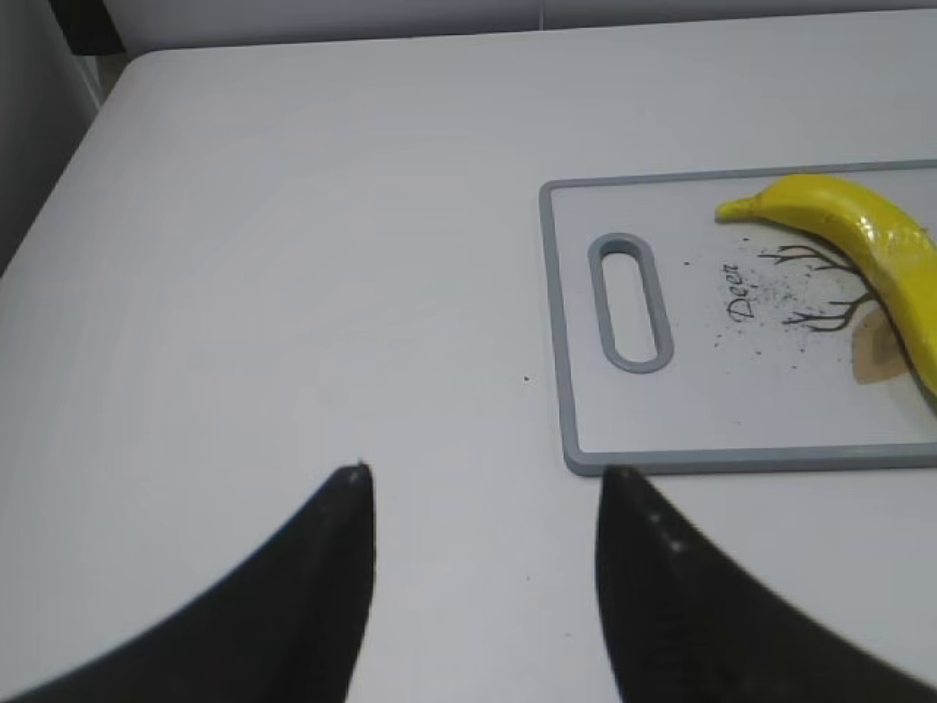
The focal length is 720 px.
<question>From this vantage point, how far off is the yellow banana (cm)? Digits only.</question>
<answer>40.4</answer>
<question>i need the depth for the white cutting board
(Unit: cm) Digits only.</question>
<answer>39.0</answer>
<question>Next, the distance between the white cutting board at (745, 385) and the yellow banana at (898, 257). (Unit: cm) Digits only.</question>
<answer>11.5</answer>
